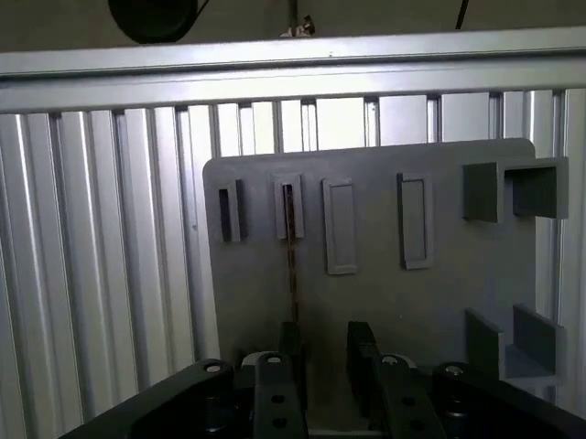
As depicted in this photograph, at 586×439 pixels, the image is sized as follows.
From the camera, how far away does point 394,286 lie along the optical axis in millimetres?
227

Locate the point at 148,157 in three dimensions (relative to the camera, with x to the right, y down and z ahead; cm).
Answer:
(-9.1, -4.1, 22.6)

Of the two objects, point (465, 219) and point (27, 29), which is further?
point (27, 29)

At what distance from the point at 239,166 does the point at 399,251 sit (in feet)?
0.365

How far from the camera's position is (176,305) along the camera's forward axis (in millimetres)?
236

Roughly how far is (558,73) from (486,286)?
14.1 centimetres

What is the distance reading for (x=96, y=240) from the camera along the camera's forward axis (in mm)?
231

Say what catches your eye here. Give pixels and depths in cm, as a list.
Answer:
- grey fixture tray (439, 293): 22.8 cm

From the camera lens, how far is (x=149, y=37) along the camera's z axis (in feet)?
3.122

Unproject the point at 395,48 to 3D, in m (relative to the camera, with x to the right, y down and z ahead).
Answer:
(0.062, -0.107, 0.220)

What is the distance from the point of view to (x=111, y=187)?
22.8cm

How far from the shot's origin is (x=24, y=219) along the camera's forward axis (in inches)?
9.01

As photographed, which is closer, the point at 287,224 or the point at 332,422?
the point at 287,224

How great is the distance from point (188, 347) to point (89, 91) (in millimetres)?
175

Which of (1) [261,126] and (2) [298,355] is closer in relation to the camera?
(2) [298,355]

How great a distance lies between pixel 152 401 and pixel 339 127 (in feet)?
0.600

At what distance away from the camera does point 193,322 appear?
0.781ft

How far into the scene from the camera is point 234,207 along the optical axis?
0.679 ft
